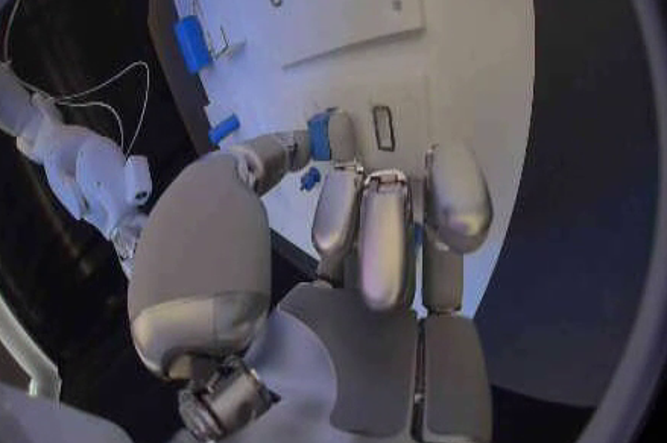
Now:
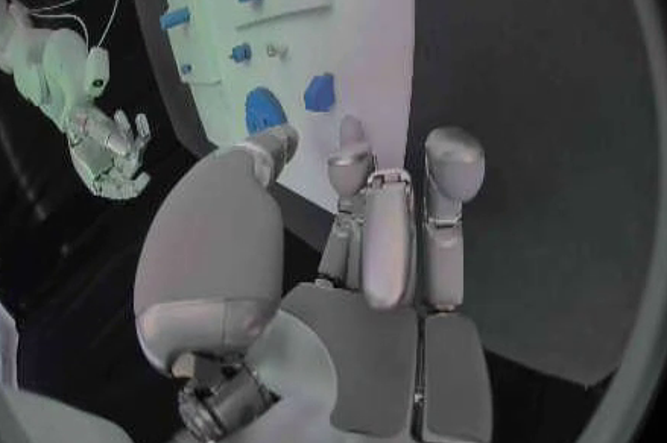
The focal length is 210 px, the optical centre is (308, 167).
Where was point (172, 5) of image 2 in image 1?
[214, 105]
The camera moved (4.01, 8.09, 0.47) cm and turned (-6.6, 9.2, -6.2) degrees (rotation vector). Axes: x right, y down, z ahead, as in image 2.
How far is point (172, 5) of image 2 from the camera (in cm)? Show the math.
Match in image 1: (214, 105)
Lens distortion: too large to triangulate
Depth ≈ 26.0 cm
